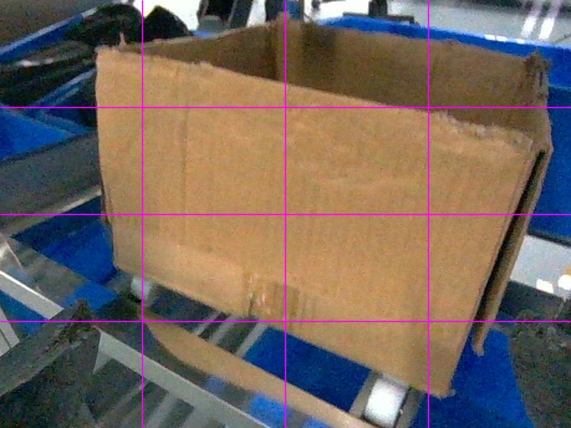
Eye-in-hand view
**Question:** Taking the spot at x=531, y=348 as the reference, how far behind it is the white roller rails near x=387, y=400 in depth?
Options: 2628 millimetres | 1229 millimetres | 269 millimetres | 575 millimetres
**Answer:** 269 millimetres

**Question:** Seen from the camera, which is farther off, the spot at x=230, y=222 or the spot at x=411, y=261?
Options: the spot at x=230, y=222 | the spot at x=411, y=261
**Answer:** the spot at x=230, y=222

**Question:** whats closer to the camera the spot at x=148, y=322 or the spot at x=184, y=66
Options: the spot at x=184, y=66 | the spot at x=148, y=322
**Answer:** the spot at x=184, y=66

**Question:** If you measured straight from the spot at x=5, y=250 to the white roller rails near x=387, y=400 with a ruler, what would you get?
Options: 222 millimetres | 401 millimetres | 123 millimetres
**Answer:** 401 millimetres

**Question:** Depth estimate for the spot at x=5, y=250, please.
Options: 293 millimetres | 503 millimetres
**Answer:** 503 millimetres

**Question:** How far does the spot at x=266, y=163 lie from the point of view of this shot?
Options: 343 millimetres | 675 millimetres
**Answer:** 343 millimetres

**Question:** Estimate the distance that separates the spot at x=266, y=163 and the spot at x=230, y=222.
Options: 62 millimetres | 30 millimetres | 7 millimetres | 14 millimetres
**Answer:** 62 millimetres

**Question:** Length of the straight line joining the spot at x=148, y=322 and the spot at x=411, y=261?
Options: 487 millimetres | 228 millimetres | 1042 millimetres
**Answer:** 228 millimetres

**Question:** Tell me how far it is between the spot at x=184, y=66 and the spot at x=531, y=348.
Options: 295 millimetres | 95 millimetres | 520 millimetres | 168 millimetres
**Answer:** 295 millimetres

